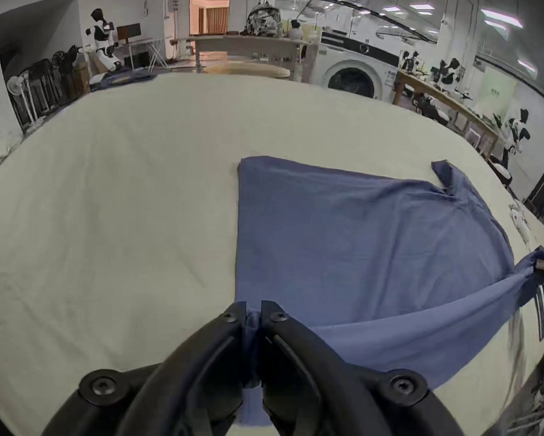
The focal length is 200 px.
Euclidean the surface at 239,233–the surface at 322,59: 54 inches
the surface at 239,233 z-depth: 9 inches
the surface at 252,178 distance from viewpoint: 11 inches
camera range gap the surface at 322,59 over the surface at 356,360: 36 inches
larger camera distance the surface at 208,222 or the surface at 93,333: the surface at 208,222
